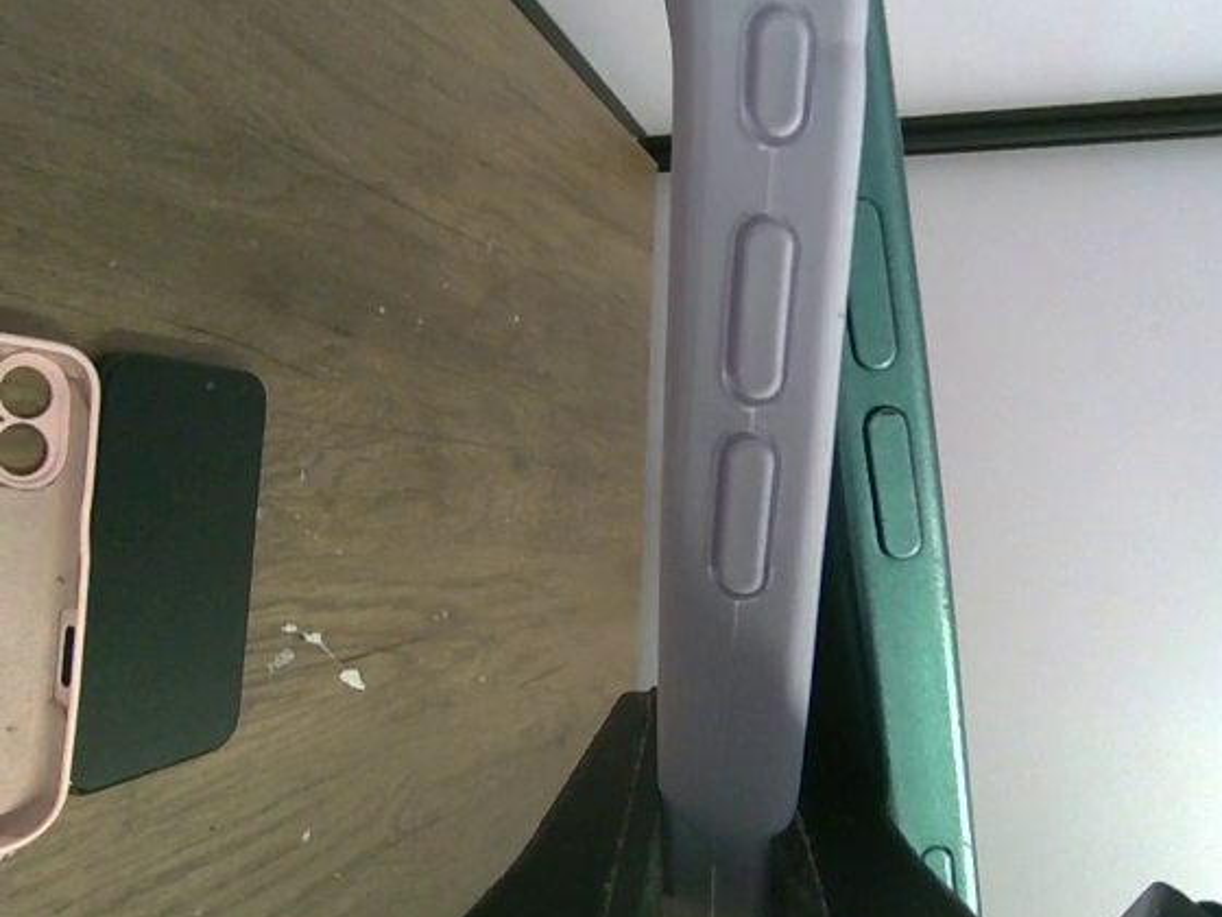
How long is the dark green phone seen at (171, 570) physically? Somewhere around 5.8 inches.
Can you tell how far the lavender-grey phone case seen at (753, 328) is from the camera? The depth is 2.2 inches.
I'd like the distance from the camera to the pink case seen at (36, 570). Depth: 10.3 inches.
